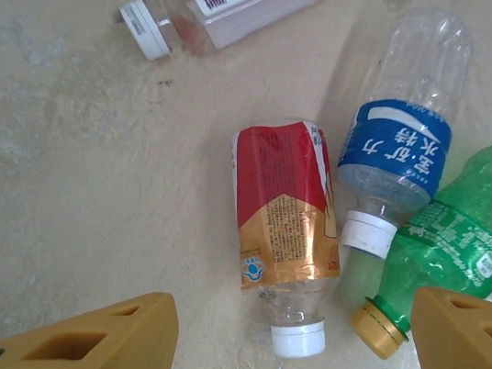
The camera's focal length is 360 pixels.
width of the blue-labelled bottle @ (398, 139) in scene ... 5.8 cm
